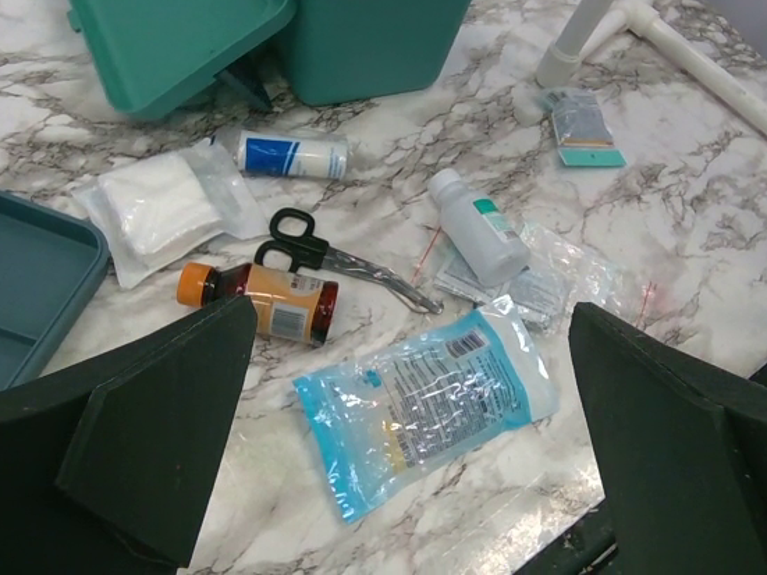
> Which way should the dark teal compartment tray seen at x=43, y=258 be pushed to move it toward the middle of the photo, left or right?
right
> Treated as a south-up map, would the brown bottle seen at x=294, y=304 lie to the south of the small packet seen at x=393, y=414?
yes
